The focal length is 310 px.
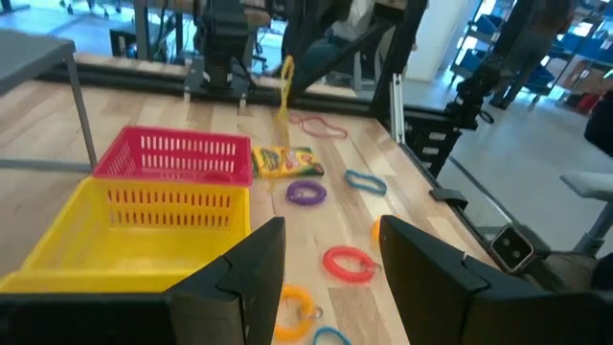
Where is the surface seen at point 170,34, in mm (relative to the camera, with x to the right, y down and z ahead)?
(-1174, -1207, 2627)

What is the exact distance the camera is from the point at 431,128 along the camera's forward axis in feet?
2.489

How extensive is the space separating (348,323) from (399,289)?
21.9 centimetres

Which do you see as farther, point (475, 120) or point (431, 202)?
point (475, 120)

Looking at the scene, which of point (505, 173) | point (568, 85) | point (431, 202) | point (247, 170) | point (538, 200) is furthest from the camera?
point (568, 85)

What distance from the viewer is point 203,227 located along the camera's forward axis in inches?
13.22

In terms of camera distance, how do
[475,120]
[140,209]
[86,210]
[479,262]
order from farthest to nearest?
[475,120]
[140,209]
[86,210]
[479,262]

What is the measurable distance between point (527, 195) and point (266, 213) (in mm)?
2606

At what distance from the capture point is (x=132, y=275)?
215 millimetres

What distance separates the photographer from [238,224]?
0.317m

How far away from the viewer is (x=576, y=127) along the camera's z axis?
4168mm

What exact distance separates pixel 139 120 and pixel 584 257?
41.54 inches

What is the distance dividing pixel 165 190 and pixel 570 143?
463.7 centimetres

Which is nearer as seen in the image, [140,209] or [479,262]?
[479,262]

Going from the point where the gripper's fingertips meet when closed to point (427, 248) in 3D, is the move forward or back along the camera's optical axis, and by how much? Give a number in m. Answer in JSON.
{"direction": "back", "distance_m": 0.031}

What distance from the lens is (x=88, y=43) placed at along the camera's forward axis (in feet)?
9.439

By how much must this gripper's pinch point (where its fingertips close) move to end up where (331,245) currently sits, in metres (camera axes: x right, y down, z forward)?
(0.017, 0.062, 0.250)

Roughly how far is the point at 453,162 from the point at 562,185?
0.983 meters

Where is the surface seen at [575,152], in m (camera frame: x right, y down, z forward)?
(2.922, -0.248, 3.360)

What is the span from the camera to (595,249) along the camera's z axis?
3.043 feet

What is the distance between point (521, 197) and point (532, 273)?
2.358 m

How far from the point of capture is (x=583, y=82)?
441.8 centimetres

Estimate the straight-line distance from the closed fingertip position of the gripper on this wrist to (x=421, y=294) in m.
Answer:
0.039

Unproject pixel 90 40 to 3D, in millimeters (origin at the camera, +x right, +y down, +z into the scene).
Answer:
(-2099, -1297, 2953)

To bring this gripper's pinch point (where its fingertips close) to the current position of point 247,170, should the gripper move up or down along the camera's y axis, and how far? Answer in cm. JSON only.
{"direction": "up", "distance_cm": 2.5}

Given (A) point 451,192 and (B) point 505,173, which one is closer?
(A) point 451,192

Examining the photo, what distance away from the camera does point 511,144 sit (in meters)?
3.205
